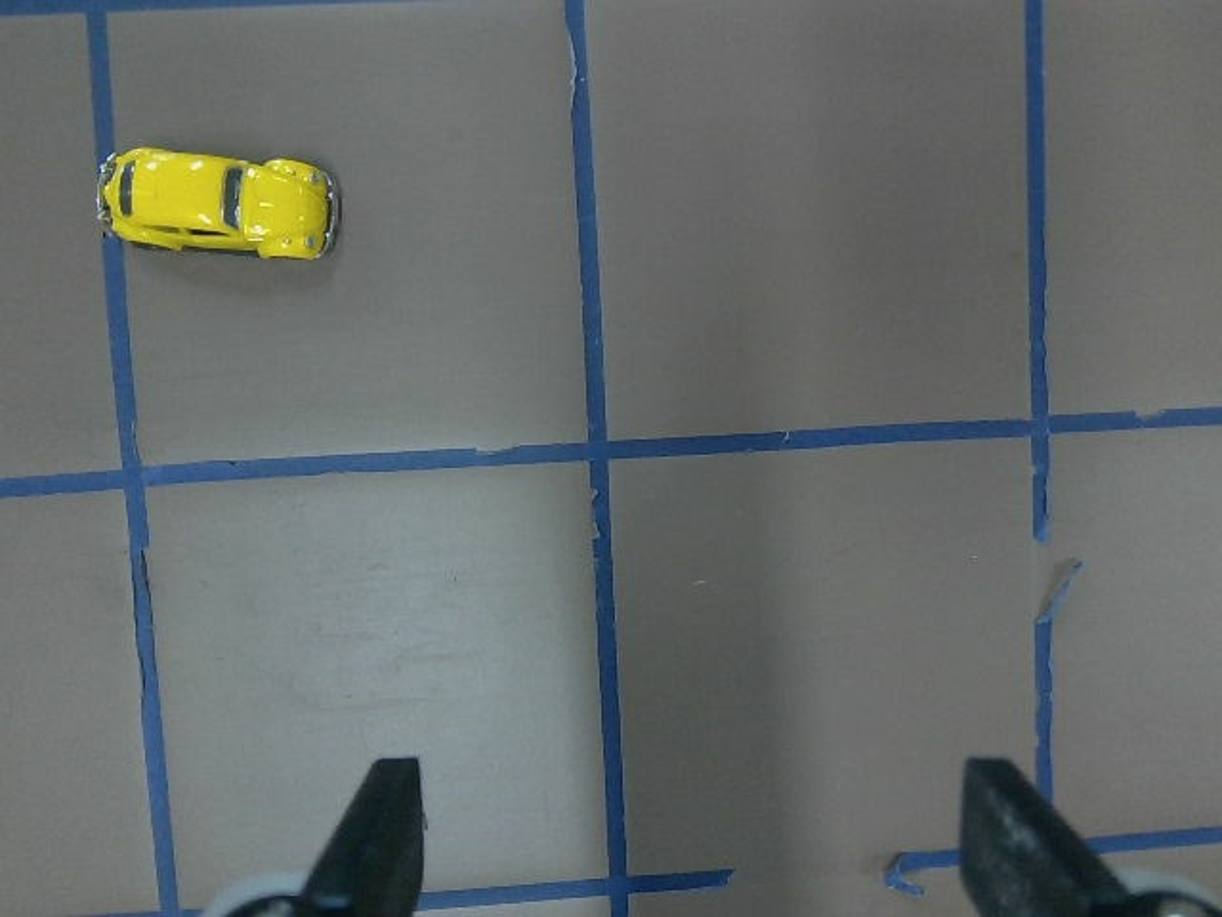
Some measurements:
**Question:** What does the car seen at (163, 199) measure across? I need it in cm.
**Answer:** 4.5 centimeters

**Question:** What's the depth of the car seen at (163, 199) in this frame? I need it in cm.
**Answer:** 42.7 centimeters

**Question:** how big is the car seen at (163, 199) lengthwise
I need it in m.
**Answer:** 0.115 meters

